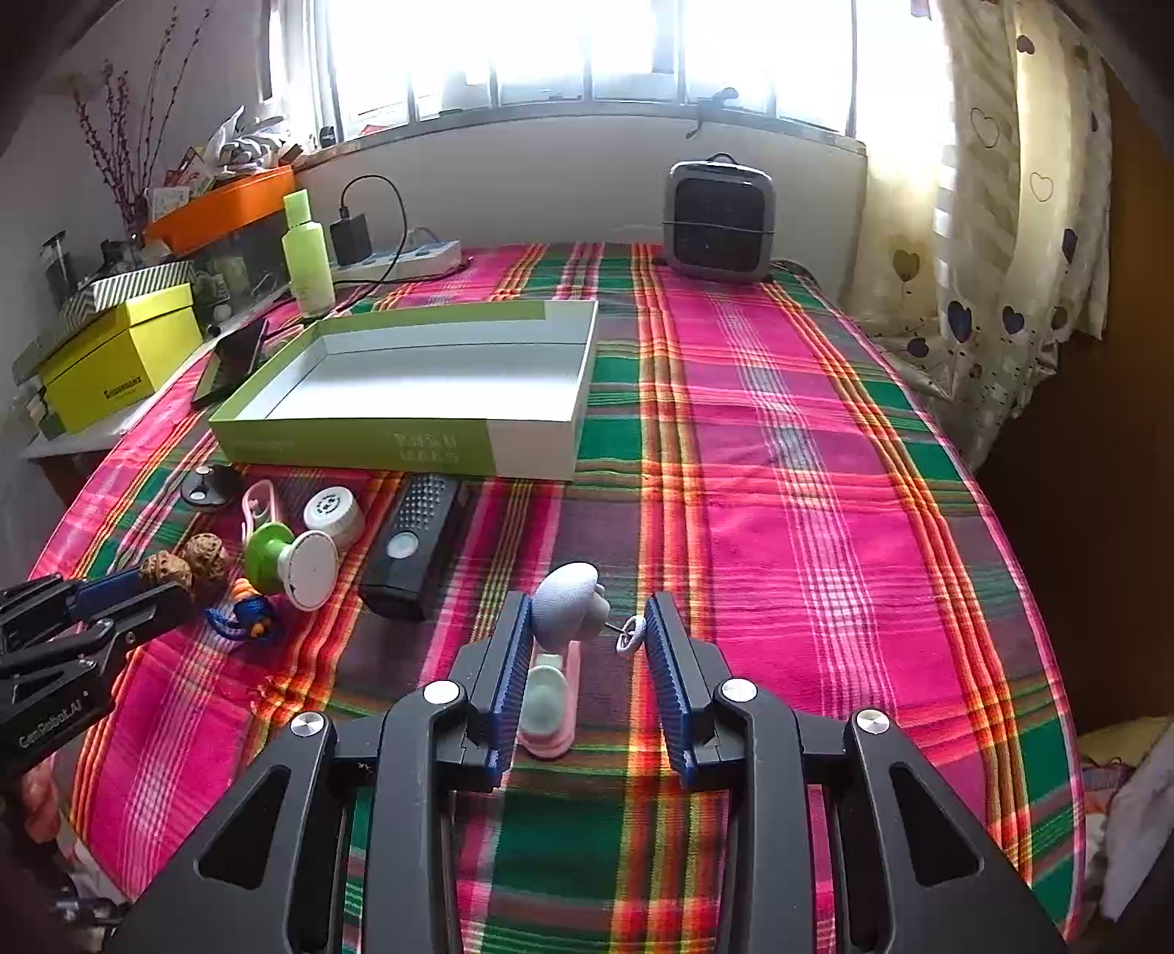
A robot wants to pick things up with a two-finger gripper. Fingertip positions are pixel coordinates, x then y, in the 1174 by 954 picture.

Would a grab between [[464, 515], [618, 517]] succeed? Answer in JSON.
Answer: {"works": false, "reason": "finger_hits_object"}

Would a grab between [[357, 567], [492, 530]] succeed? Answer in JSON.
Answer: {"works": true}

